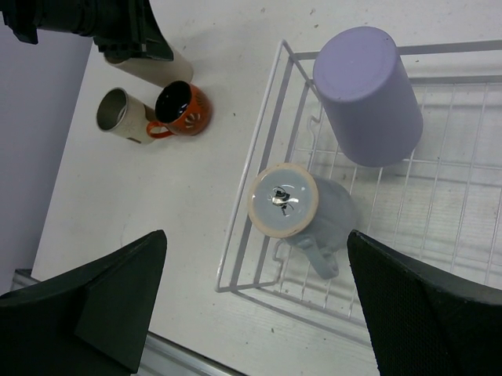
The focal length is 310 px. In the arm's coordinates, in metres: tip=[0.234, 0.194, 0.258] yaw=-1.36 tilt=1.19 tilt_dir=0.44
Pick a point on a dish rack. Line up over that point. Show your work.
Dish rack: at (431, 207)
Where the gripper would land: (358, 255)
Gap right in the image ~ 0.082 m
Gap up in the image ~ 0.049 m
Image right, in the arm's axes = (cos(yaw), sin(yaw)) = (cos(-1.36), sin(-1.36)) = (0.209, -0.978)
Image up, in the arm's axes = (-sin(yaw), cos(yaw)) = (0.978, 0.209)
Move = gap right * image right + gap up * image up = 0.082 * (0.209, -0.978) + 0.049 * (0.978, 0.209) = (0.065, -0.070) m
New position = tip + move = (0.234, 0.194) + (0.065, -0.070) = (0.299, 0.124) m
Length of the move = sqrt(0.065**2 + (-0.070)**2) = 0.096 m
Lined up to begin with (within 0.02 m)? 0.096 >= 0.02, so no
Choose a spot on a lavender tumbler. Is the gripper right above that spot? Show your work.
Lavender tumbler: at (361, 81)
Where the gripper would land: (358, 255)
Gap right in the image ~ 0.047 m
Gap up in the image ~ 0.109 m
Image right, in the arm's axes = (cos(yaw), sin(yaw)) = (cos(-1.36), sin(-1.36)) = (0.209, -0.978)
Image up, in the arm's axes = (-sin(yaw), cos(yaw)) = (0.978, 0.209)
Move = gap right * image right + gap up * image up = 0.047 * (0.209, -0.978) + 0.109 * (0.978, 0.209) = (0.116, -0.023) m
New position = tip + move = (0.234, 0.194) + (0.116, -0.023) = (0.350, 0.171) m
Length of the move = sqrt(0.116**2 + (-0.023)**2) = 0.118 m
Lined up (within 0.02 m)? 0.118 >= 0.02, so no
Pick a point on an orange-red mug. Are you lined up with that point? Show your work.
Orange-red mug: at (187, 117)
Where the gripper would land: (358, 255)
Gap right in the image ~ -0.220 m
Gap up in the image ~ 0.204 m
Image right, in the arm's axes = (cos(yaw), sin(yaw)) = (cos(-1.36), sin(-1.36)) = (0.209, -0.978)
Image up, in the arm's axes = (-sin(yaw), cos(yaw)) = (0.978, 0.209)
Move = gap right * image right + gap up * image up = -0.220 * (0.209, -0.978) + 0.204 * (0.978, 0.209) = (0.154, 0.258) m
New position = tip + move = (0.234, 0.194) + (0.154, 0.258) = (0.388, 0.452) m
Length of the move = sqrt(0.154**2 + 0.258**2) = 0.300 m
Lined up (within 0.02 m)? 0.300 >= 0.02, so no
